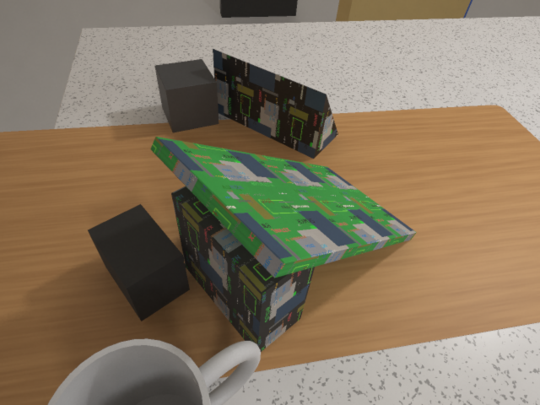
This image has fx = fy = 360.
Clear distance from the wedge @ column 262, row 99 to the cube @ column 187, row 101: 0.5 cm
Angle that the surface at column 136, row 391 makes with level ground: 90 degrees
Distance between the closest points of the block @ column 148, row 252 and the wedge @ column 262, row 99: 18.5 cm
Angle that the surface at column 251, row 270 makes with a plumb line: 90 degrees
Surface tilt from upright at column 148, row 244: 90 degrees
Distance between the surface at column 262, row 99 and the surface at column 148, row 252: 21.9 cm
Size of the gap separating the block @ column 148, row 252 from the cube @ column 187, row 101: 15.4 cm
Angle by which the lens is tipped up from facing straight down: 43 degrees
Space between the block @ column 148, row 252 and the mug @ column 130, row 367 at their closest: 5.1 cm
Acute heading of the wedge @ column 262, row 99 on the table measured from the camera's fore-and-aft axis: 59 degrees
